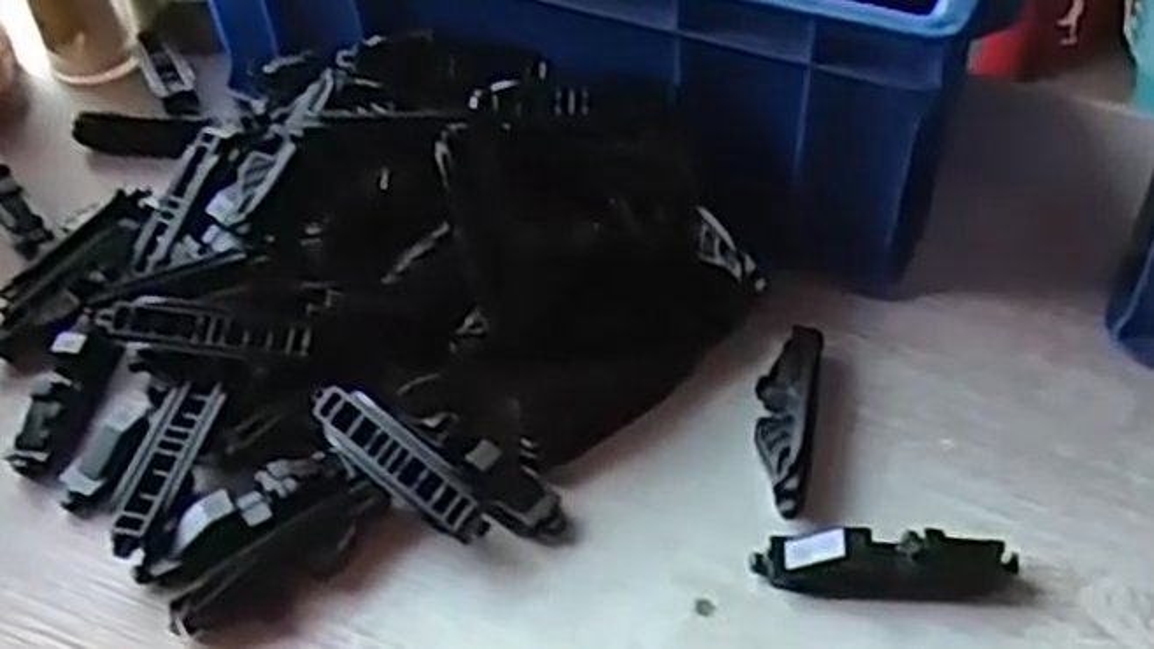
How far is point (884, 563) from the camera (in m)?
0.386
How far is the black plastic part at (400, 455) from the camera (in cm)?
41.9
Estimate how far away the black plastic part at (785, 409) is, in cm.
43.7
